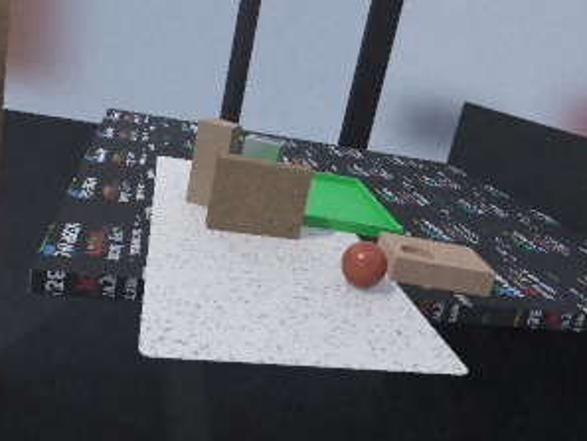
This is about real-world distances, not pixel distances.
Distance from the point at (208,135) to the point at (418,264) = 35.3 cm
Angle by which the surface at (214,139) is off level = 90°
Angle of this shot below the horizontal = 18°
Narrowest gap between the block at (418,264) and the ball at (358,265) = 3.0 cm
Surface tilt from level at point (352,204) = 1°
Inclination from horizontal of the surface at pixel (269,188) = 90°
